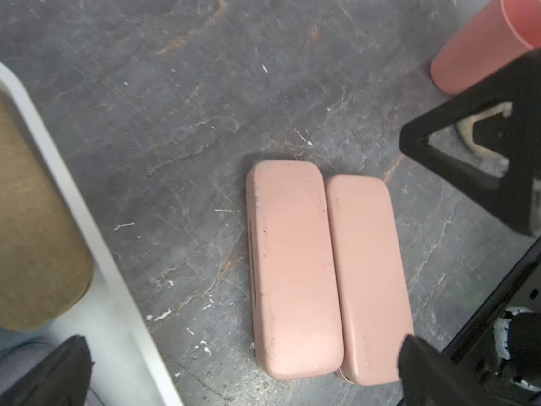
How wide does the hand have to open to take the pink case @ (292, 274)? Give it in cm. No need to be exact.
About 7 centimetres.
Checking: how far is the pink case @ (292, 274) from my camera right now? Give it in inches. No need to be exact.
About 10 inches.
